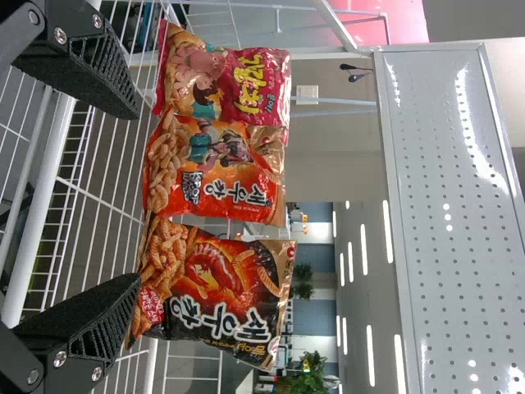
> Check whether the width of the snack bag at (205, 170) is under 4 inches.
No
